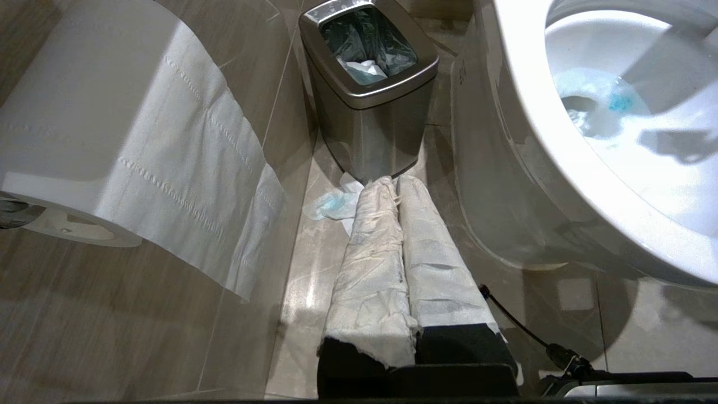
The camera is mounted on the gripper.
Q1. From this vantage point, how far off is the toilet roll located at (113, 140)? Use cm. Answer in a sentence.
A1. I'd estimate 14.3 centimeters.

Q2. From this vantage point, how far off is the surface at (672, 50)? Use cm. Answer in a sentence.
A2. I'd estimate 51.4 centimeters.

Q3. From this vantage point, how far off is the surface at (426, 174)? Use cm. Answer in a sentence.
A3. I'd estimate 83.8 centimeters.

